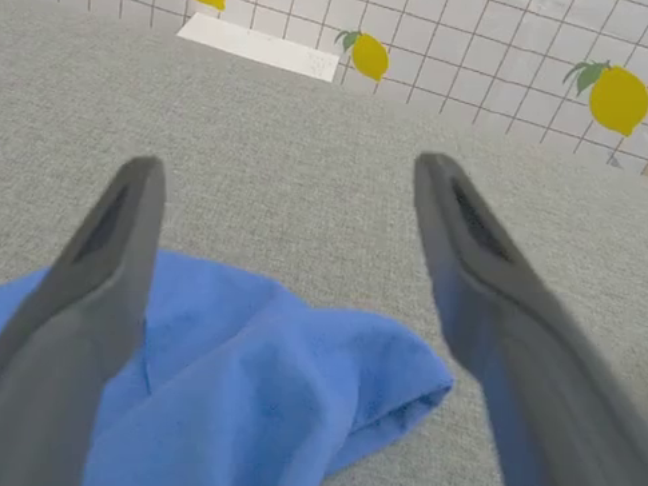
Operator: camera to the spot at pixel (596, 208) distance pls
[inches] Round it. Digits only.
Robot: 15
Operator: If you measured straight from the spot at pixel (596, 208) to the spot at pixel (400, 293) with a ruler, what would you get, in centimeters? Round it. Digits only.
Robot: 16
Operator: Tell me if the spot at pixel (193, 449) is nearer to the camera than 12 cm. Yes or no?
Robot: no
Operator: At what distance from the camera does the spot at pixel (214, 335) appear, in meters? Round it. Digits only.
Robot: 0.23
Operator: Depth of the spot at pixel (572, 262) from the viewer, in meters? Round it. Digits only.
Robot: 0.33
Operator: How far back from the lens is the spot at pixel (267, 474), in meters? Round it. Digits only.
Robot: 0.20
